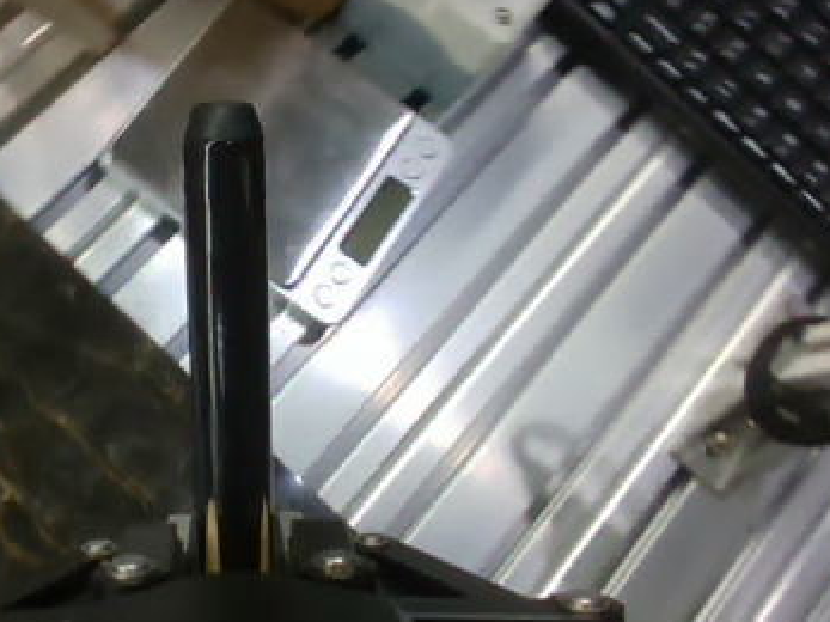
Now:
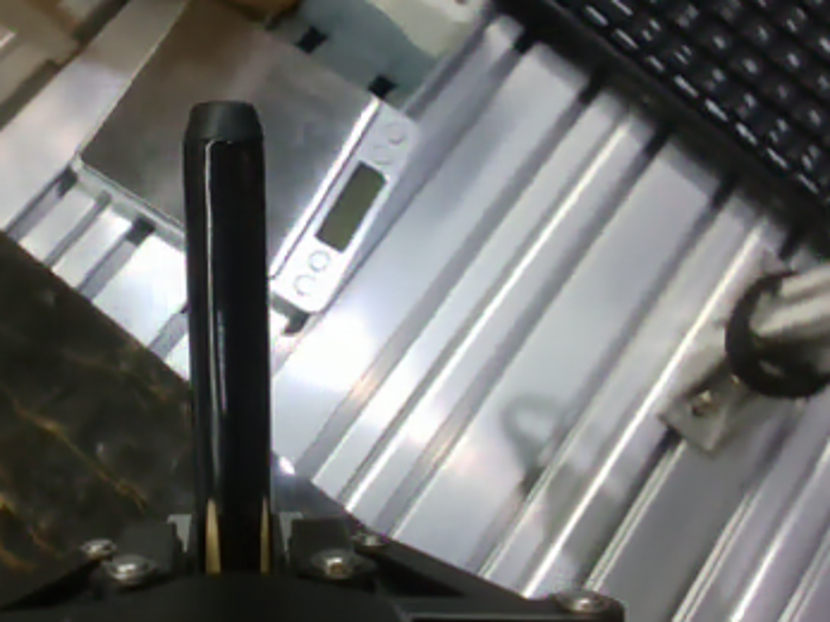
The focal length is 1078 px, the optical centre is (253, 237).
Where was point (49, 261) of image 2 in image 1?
[71, 255]
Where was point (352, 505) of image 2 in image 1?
[357, 519]
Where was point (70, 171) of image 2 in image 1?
[98, 164]
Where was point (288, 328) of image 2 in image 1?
[303, 338]
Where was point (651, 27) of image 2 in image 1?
[696, 58]
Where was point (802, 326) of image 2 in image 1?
[824, 375]
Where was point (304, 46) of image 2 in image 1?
[342, 53]
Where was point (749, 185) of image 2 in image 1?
[782, 225]
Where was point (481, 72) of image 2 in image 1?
[520, 91]
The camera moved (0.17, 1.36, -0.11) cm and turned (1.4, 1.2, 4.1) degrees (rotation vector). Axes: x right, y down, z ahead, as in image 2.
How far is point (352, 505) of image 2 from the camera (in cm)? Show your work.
Same point in image 1: (357, 519)
Lens distortion: small
Corrected for the turn = (357, 519) rotated by (-1.4, -1.2, -4.1) degrees = (356, 539)
Parallax in y = 539 − 505 = 34 px
Pixels from centre = 539 − 237 = 302 px
Depth = (focal length × move down − pixels from centre × move ahead) ÷ parallax = (1078 × 1.36 − 302 × (-0.11)) ÷ 34 = (1466.08 − (-33.22)) ÷ 34 = 1499.3 ÷ 34 = 44.1 cm
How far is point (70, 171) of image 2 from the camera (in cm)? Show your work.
Same point in image 1: (98, 164)
Lens distortion: small
Corrected for the turn = (98, 164) rotated by (-1.4, -1.2, -4.1) degrees = (71, 202)
Parallax in y = 202 − 171 = 31 px
Pixels from centre = 202 − 237 = -35 px
Depth = (focal length × move down − pixels from centre × move ahead) ÷ parallax = (1078 × 1.36 − (-35) × (-0.11)) ÷ 31 = (1466.08 − 3.85) ÷ 31 = 1462.23 ÷ 31 = 47.2 cm
